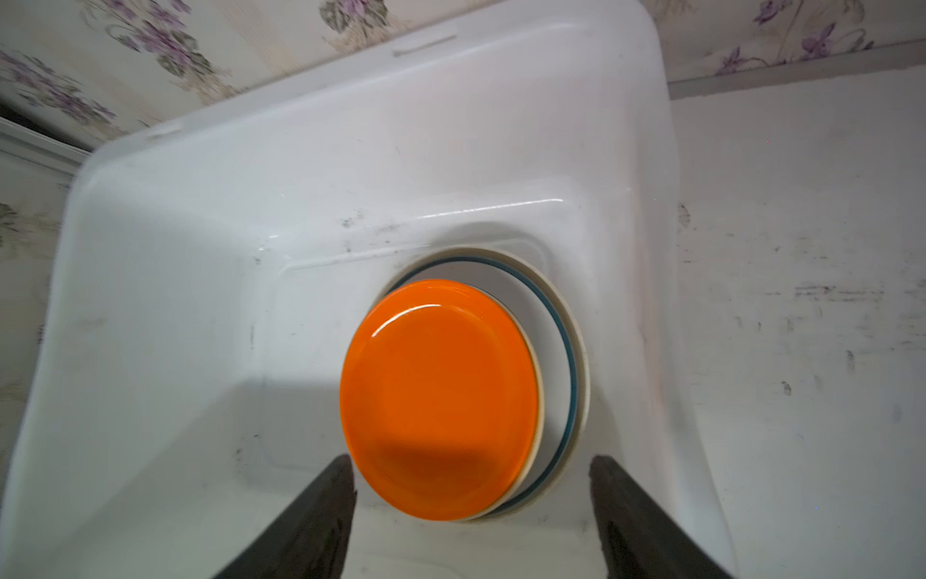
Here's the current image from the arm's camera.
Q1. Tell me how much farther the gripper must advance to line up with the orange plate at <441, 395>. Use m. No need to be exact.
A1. 0.12 m more.

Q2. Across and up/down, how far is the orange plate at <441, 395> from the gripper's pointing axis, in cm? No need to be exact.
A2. You'd move 2 cm to the left and 8 cm down.

